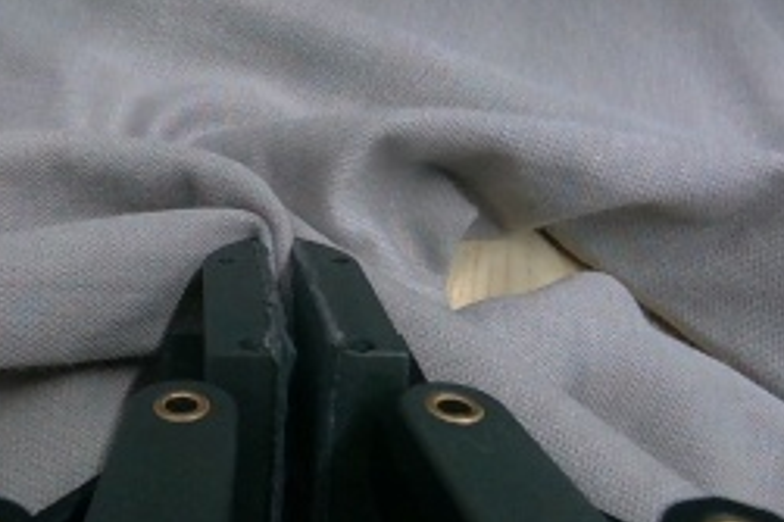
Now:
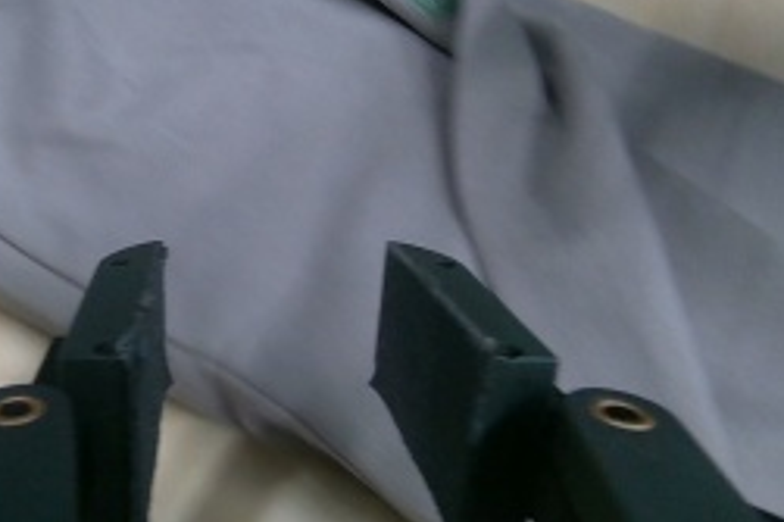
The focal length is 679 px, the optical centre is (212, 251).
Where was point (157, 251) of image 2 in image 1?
on the gripper
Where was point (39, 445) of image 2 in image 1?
on the gripper
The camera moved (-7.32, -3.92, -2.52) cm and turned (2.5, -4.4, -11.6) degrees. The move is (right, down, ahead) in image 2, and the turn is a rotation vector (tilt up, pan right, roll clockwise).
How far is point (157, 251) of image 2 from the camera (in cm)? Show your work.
Match in image 1: it moves with the camera, so can't triangulate
Depth ≈ 9.4 cm
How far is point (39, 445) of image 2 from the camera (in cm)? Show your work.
Match in image 1: it moves with the camera, so can't triangulate
Depth ≈ 6.1 cm
